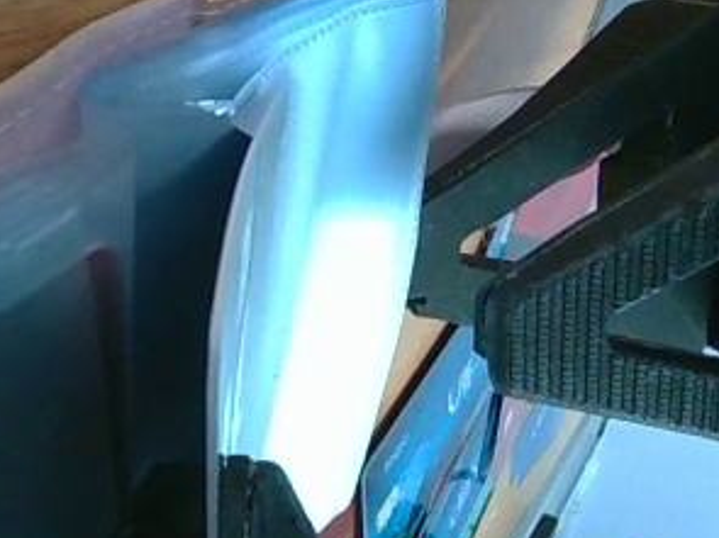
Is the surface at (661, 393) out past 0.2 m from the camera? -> No.
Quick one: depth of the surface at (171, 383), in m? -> It's roughly 0.105 m from the lens.
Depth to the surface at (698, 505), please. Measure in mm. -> The surface at (698, 505) sits about 879 mm away.
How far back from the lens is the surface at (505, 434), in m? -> About 0.366 m.
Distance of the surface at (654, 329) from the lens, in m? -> Depth: 0.181 m.
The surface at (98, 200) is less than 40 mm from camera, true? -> No.
